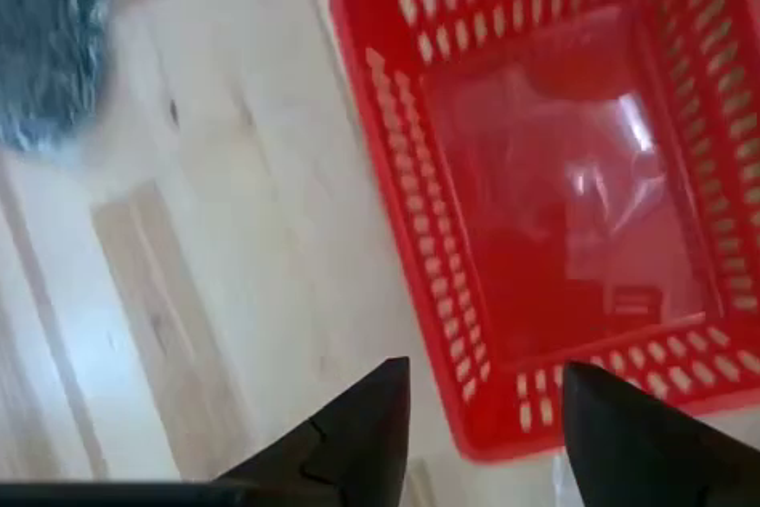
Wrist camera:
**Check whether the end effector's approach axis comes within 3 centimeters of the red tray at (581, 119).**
no

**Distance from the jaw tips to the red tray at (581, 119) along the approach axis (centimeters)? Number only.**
10.9

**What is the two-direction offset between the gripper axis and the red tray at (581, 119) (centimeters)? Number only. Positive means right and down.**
4.3, -4.7

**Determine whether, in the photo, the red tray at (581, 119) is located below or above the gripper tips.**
above

